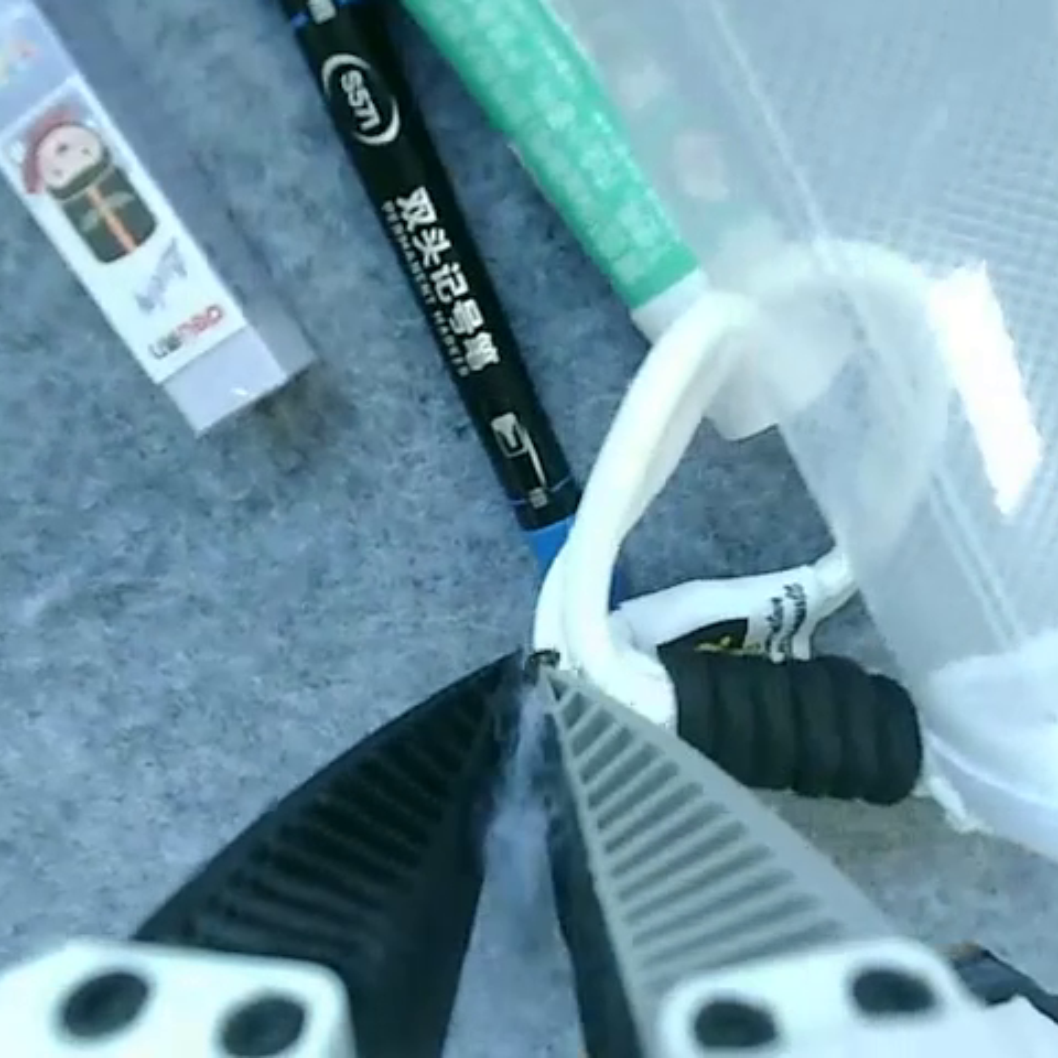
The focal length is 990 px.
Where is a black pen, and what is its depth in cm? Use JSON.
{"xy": [433, 245], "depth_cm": 13.1}
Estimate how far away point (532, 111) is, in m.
0.119
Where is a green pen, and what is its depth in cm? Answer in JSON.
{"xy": [560, 133], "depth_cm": 11.9}
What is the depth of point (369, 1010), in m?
0.078
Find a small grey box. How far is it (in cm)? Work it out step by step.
Location: (100, 199)
Opposite edges: (41, 230), (176, 134)
Span in the image = √((176 − 41)² + (230 − 134)²) = 166 px
Physical span ≈ 2.1 cm
Distance from the camera = focal length × physical span / span in the image = 990 × 2.1 / 166 = 12.5 cm
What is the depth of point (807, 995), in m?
0.075
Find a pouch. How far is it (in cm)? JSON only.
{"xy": [1045, 422], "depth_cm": 13.9}
